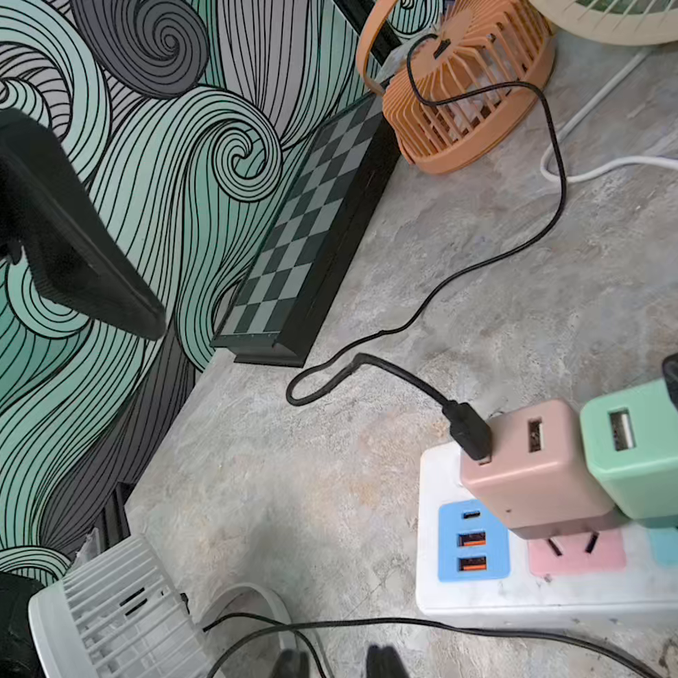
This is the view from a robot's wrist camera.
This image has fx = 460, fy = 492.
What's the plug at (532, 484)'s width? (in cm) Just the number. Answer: 3.7
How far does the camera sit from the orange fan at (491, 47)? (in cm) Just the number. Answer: 34.5
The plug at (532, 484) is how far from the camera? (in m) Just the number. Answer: 0.158
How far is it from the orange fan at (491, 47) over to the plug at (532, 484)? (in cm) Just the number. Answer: 33.7
